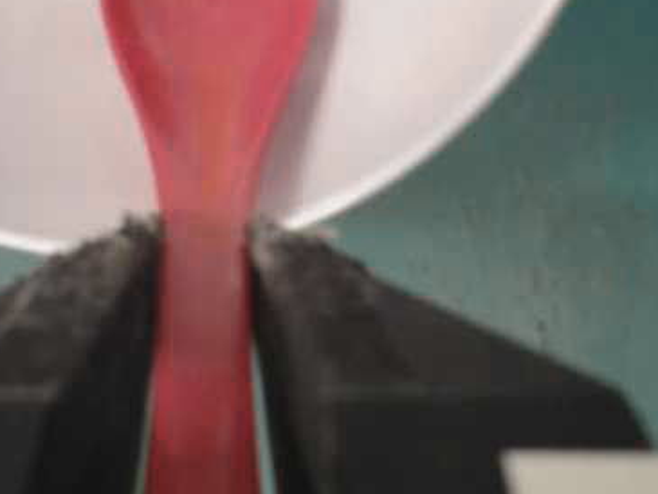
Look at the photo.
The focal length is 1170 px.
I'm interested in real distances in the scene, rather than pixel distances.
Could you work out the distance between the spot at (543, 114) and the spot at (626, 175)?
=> roughly 2.4 centimetres
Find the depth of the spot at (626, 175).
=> roughly 26.2 centimetres
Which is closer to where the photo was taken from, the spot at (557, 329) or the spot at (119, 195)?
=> the spot at (119, 195)
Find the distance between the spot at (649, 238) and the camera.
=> roughly 26.9 centimetres
